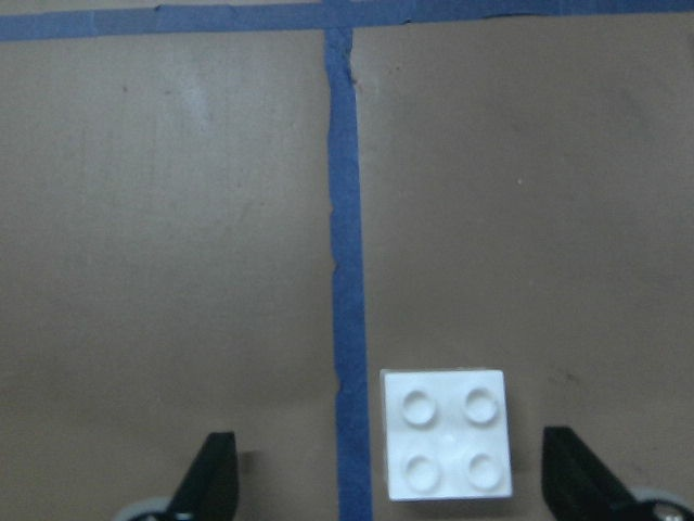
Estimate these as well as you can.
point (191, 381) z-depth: 6.1 in.
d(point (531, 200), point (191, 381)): 4.8 in.
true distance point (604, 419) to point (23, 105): 8.4 in.
